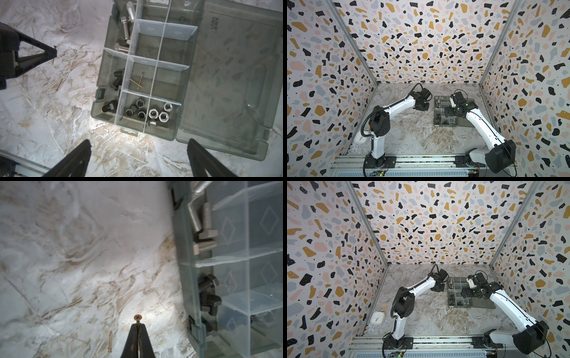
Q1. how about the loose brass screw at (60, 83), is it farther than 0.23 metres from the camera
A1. yes

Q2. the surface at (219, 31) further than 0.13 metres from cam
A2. yes

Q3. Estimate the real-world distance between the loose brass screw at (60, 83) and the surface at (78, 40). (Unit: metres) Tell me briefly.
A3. I get 0.132 metres.

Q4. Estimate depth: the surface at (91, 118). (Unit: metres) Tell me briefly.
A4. Roughly 0.287 metres from the viewpoint.

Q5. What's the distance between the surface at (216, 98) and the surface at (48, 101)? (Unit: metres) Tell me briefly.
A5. Roughly 0.473 metres.

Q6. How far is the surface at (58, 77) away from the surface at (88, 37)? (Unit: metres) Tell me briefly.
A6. Looks like 0.146 metres.

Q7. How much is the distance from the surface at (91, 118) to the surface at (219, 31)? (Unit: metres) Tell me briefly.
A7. It's about 0.396 metres.

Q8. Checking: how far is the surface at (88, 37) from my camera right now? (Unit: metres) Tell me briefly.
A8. 0.288 metres from the camera.

